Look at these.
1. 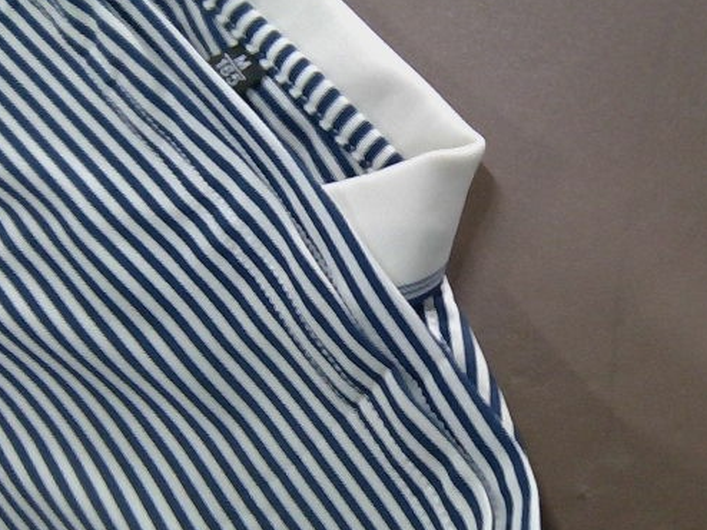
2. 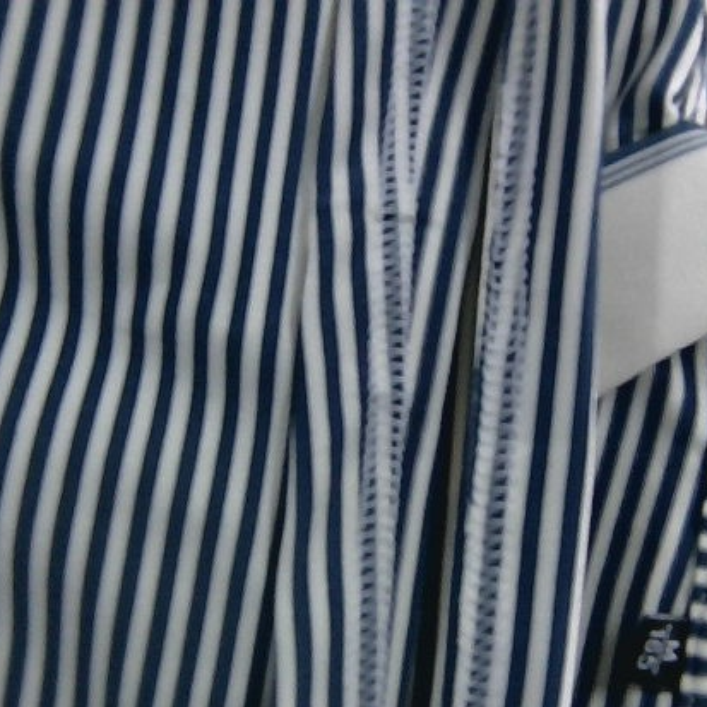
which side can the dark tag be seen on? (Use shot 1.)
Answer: Left
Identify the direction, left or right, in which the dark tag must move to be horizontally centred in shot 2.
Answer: Left
